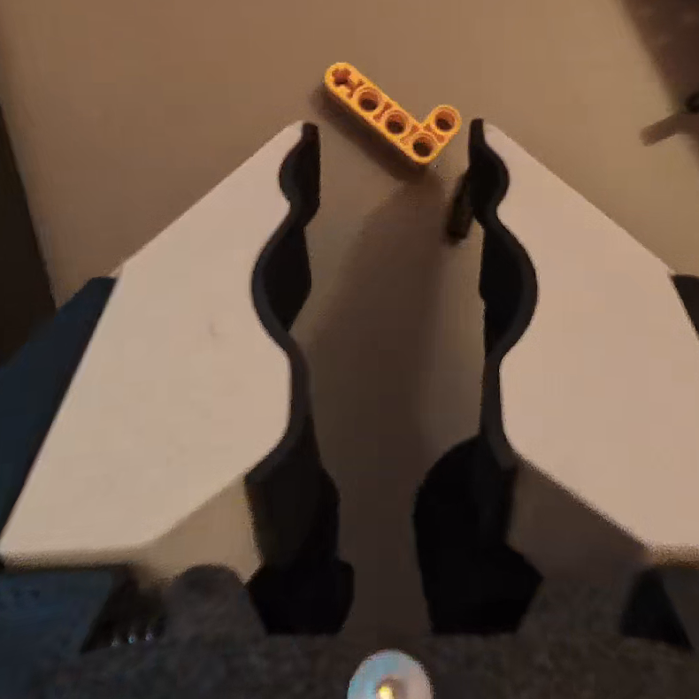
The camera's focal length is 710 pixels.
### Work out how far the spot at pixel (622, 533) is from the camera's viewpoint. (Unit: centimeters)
6.7 centimeters

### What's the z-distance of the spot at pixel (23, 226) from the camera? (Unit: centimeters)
15.1 centimeters

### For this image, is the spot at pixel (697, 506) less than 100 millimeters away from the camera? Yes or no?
yes

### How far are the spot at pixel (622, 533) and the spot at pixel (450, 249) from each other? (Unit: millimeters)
104 millimeters

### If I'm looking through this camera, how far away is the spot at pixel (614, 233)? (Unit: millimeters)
98 millimeters

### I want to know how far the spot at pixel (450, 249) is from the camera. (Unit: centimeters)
16.2 centimeters

